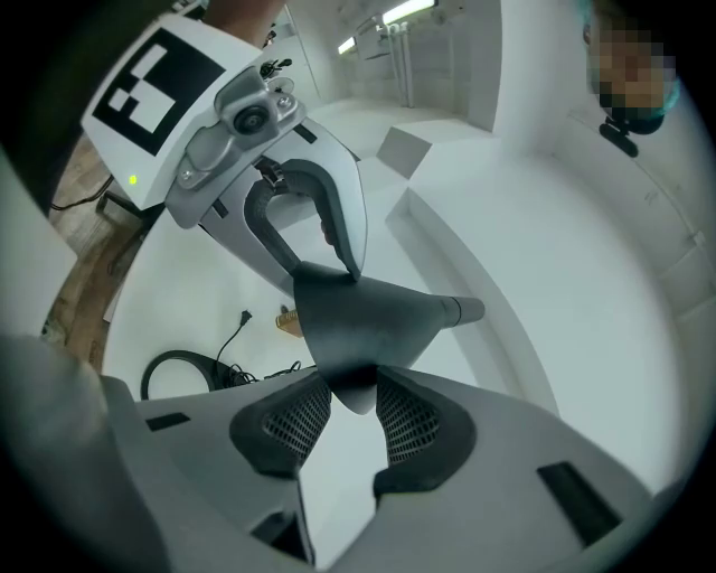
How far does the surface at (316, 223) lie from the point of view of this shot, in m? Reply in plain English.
The range from the camera to the surface at (316, 223) is 0.758 m.

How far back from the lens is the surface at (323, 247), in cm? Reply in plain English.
The camera sees the surface at (323, 247) at a depth of 86.9 cm.

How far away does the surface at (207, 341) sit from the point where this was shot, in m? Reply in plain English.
The surface at (207, 341) is at a depth of 0.274 m.

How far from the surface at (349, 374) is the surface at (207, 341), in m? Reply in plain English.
distance from the surface at (207, 341) to the surface at (349, 374) is roughly 0.362 m

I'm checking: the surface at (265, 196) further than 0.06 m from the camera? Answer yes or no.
yes

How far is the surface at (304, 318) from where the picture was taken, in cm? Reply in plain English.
The estimated depth of the surface at (304, 318) from the camera is 10.8 cm.

